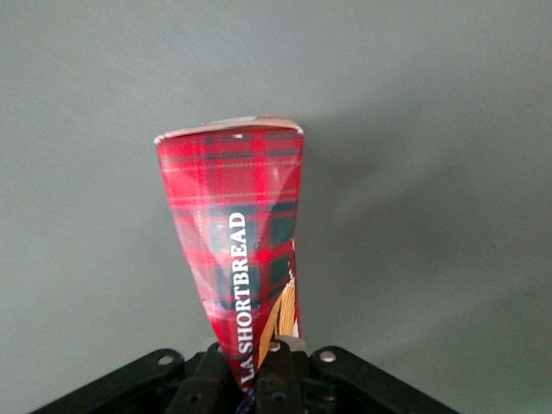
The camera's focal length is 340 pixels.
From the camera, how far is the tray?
Can't see any tray
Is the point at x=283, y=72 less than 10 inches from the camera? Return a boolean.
True
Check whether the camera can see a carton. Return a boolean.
True
